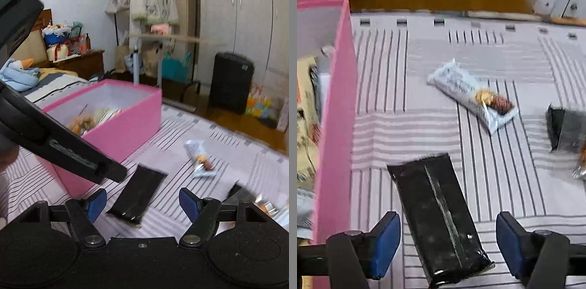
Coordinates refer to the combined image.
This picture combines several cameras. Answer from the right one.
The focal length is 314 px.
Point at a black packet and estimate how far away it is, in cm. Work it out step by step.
Position in the image: (438, 218)
Edge pixels: (410, 229), (468, 210)
Size in pixels = √((468 - 410)² + (229 - 210)²) = 61 px
True size ≈ 5.5 cm
Distance from the camera = focal length × true size / size in pixels = 314 × 5.5 / 61 = 28.3 cm
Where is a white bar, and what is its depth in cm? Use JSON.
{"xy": [474, 95], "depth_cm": 33.2}
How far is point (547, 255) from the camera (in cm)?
8.7
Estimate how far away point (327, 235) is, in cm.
17.9
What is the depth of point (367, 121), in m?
0.329
